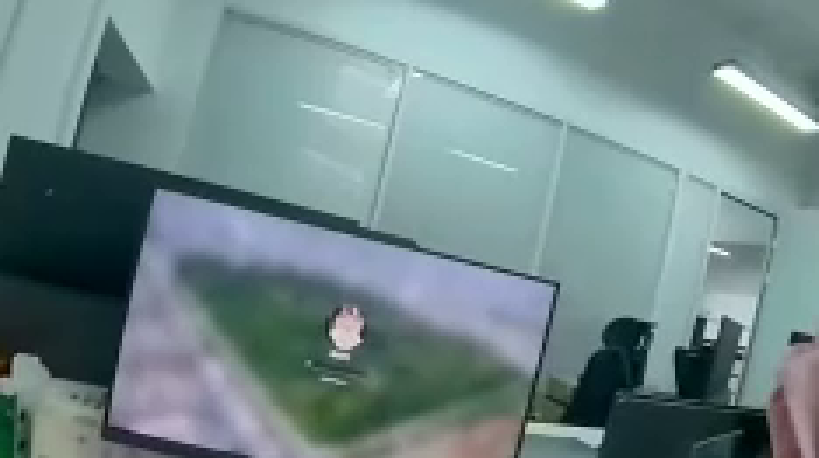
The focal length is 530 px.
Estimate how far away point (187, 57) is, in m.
2.767
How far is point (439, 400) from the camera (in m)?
0.670
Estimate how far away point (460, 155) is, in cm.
335.6
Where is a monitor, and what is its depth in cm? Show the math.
Pixel: (337, 358)
Edges: (126, 312), (530, 399)
Size in the image = √((530 - 126)² + (399 - 312)²) = 413 px
Real size ≈ 52.8 cm
Distance from the camera = focal length × real size / size in the image = 530 × 52.8 / 413 = 67.8 cm
